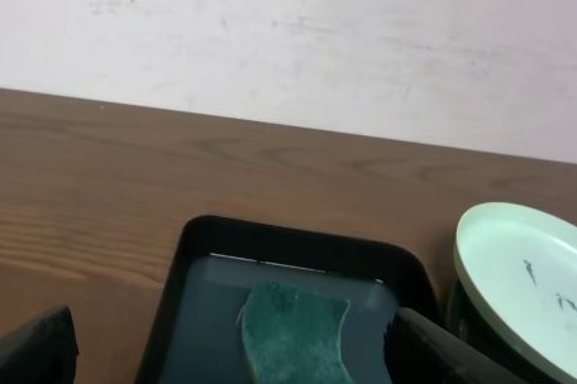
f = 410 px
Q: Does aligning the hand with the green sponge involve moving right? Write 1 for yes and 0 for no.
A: 1
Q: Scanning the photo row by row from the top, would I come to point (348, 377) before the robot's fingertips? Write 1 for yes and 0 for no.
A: 0.
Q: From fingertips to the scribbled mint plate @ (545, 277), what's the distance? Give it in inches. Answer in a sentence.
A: The straight-line distance between the gripper tips and the scribbled mint plate is 15.0 in.
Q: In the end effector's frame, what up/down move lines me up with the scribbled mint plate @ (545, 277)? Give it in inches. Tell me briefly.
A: It's 6.2 in down in the gripper's frame.
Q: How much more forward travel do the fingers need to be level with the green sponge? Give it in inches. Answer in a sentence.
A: The remaining forward travel before the fingers are even with the green sponge is 6.1 in.
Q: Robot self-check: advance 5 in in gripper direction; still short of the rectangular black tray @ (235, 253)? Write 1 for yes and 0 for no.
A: 1
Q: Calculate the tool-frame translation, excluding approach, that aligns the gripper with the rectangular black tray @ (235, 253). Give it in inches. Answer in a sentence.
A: The gripper should go 0.1 in to the right and 5.2 in down.
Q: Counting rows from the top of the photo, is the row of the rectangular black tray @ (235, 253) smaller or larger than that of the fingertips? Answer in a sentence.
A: The row number is smaller for the rectangular black tray @ (235, 253).
